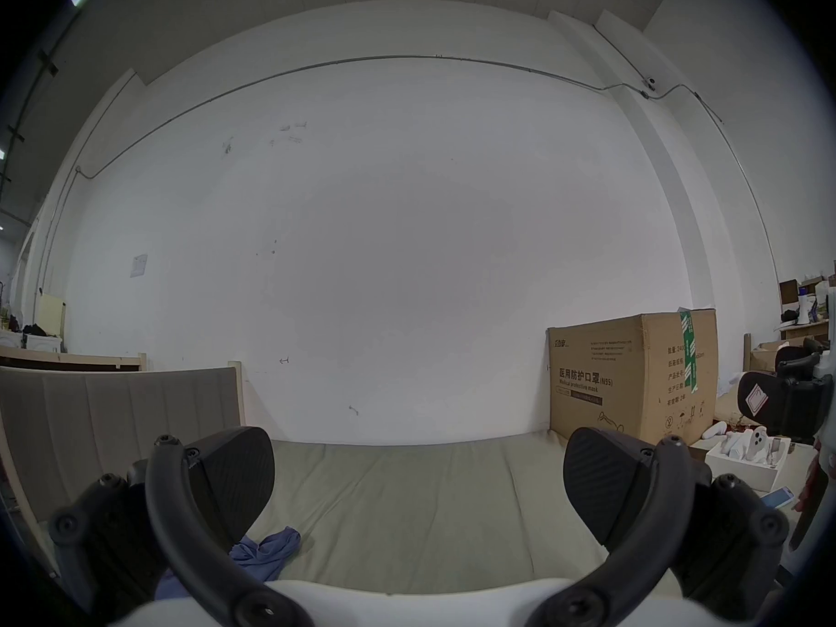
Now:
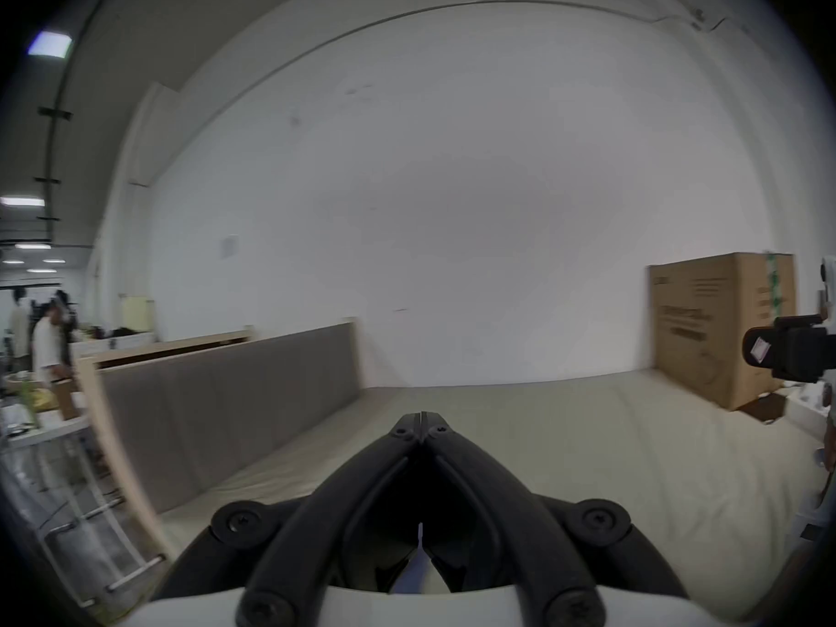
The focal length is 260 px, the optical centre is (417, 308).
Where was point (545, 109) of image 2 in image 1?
[459, 169]
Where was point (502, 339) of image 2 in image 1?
[384, 400]
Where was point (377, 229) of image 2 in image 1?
[272, 274]
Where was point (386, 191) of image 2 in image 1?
[287, 236]
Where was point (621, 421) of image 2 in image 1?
[500, 492]
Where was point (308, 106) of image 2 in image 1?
[241, 135]
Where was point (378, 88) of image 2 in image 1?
[307, 129]
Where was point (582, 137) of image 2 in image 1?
[491, 200]
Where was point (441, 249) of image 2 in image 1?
[329, 302]
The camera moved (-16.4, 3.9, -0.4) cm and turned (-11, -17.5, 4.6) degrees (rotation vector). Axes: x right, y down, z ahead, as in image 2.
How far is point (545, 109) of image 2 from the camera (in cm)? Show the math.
In image 1: (459, 169)
Lens distortion: too large to triangulate
Depth by eye ≈ 101.0 cm
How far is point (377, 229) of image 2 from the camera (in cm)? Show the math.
In image 1: (272, 274)
Lens distortion: too large to triangulate
Depth by eye ≈ 129.2 cm
